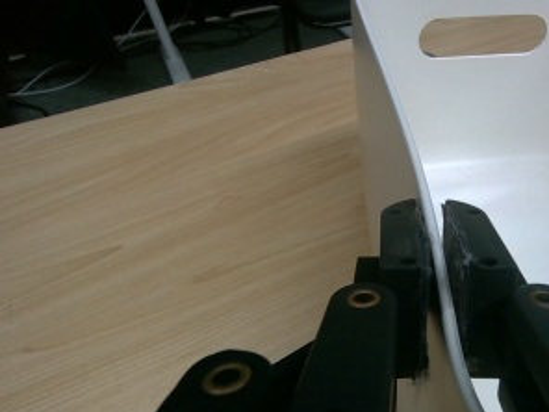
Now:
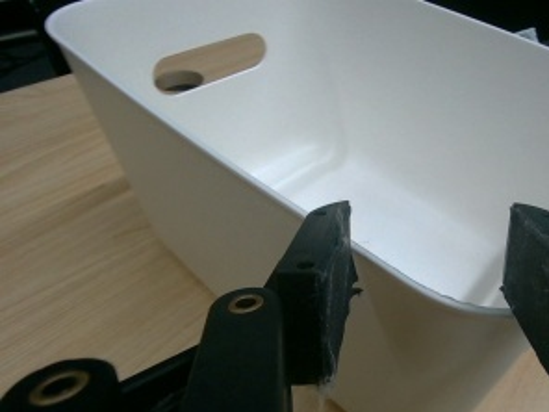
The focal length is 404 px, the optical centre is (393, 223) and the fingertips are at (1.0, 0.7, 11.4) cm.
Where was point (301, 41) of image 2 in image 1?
out of view
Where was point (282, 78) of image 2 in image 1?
[545, 69]
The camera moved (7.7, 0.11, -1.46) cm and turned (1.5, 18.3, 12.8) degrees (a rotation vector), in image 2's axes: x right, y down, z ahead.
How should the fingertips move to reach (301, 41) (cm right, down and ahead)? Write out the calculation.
Match in image 1: out of view, so can't triangulate
Estimated depth ≈ 31.5 cm
Right of the camera = (x - centre x) * depth / focal length = (301 - 393) * 31.5 / 404 = -7.2 cm
Down from the camera = (y - centre y) * depth / focal length = (41 - 223) * 31.5 / 404 = -14.2 cm
From the fingertips = (right, down, depth) - fingertips = (-7.2, -14.2, 31.5) - (1.0, 0.7, 11.4) = (-8.2, -14.9, 20.1) cm
Between the fingers? no
